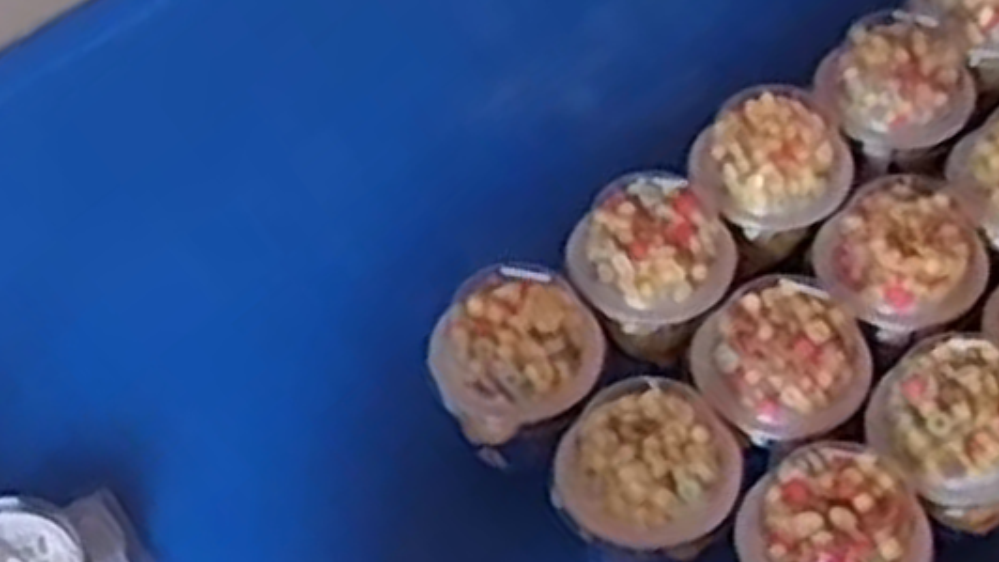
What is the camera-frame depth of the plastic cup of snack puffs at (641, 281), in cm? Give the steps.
Edge pixels: (711, 204), (614, 341)
Physical size across the view ≈ 7.2 cm
Size in the image = √((711 − 614)² + (341 − 204)²) = 168 px
Focal length ≈ 1440 px
Depth = focal length × physical size ÷ size in the image = 1440 × 7.2 ÷ 168 = 61.7 cm
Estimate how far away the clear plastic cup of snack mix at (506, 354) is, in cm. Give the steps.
Edge pixels: (446, 410), (581, 299)
Physical size across the view ≈ 7.2 cm
Size in the image = √((581 − 446)² + (410 − 299)²) = 175 px
Depth = focal length × physical size ÷ size in the image = 1440 × 7.2 ÷ 175 = 59.2 cm
